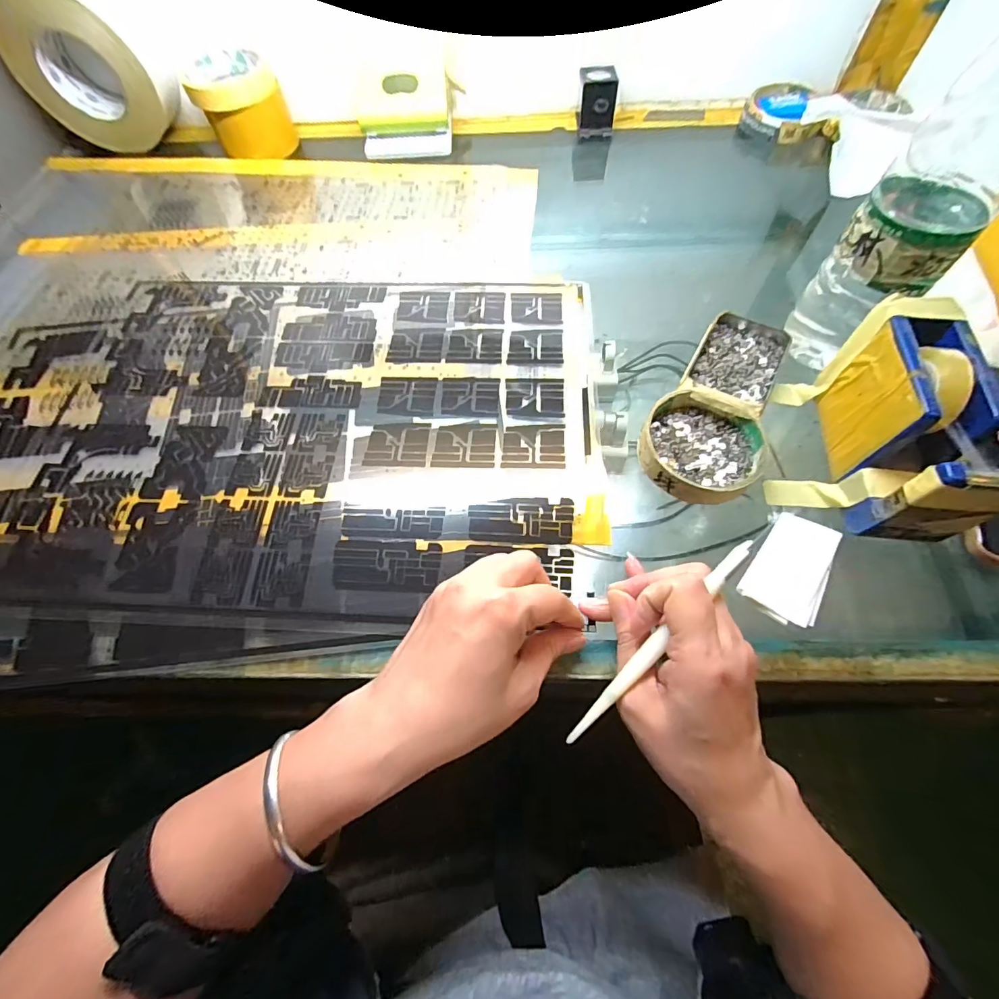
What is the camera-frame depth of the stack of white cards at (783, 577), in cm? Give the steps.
Edge pixels: (809, 520), (773, 618)
Actual size across the line of sight ~ 6.5 cm
Apparent size = sqrt((809 - 773)**2 + (618 - 520)**2) = 104 px
Focal length ~ 460 px
Depth = focal length * actual size / apparent size = 460 * 6.5 / 104 = 28.8 cm
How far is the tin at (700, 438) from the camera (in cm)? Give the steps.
Edge pixels: (637, 443), (764, 443)
Actual size across the line of sight ~ 8.9 cm
Apparent size = 764 - 637 = 127 px
Depth = focal length * actual size / apparent size = 460 * 8.9 / 127 = 32.2 cm
